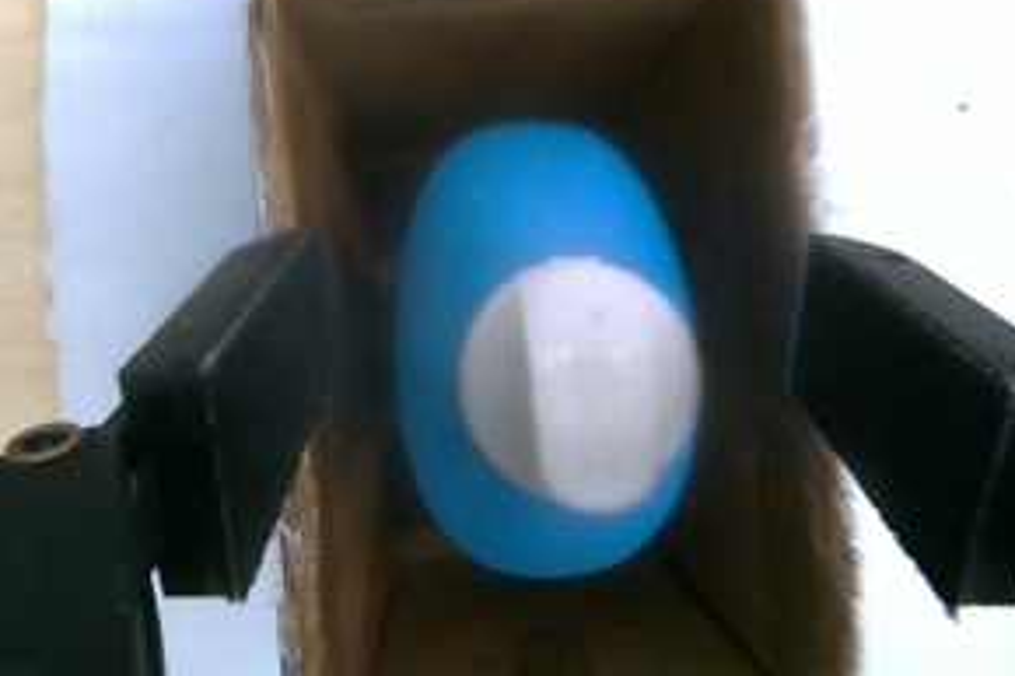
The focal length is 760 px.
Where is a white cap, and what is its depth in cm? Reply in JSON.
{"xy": [582, 380], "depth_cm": 9.5}
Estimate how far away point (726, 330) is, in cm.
16.8
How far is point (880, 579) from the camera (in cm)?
28.9
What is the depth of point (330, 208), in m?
0.181
